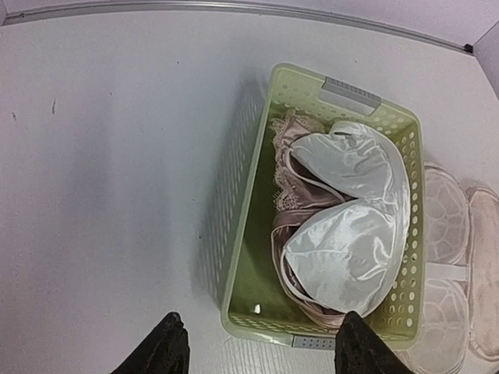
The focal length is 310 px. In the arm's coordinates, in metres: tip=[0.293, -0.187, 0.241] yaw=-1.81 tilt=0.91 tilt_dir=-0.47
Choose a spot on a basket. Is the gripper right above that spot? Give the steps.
Basket: at (259, 312)
Where the gripper would land: (200, 309)
Error right in the image: about 0.062 m
Error up in the image: about -0.002 m
Image right, in the arm's axes = (cos(yaw), sin(yaw)) = (cos(-1.81), sin(-1.81)) = (-0.237, -0.972)
Image up, in the arm's axes = (-sin(yaw), cos(yaw)) = (0.972, -0.237)
Move = error right * image right + error up * image up = 0.062 * (-0.237, -0.972) + (-0.002) * (0.972, -0.237) = (-0.017, -0.060) m
Goal = tip + move = (0.293, -0.187) + (-0.017, -0.060) = (0.276, -0.247) m
Distance to move = sqrt((-0.017)^2 + (-0.060)^2) = 0.062 m
Lined up (within 0.02 m)? 0.062 >= 0.02, so no
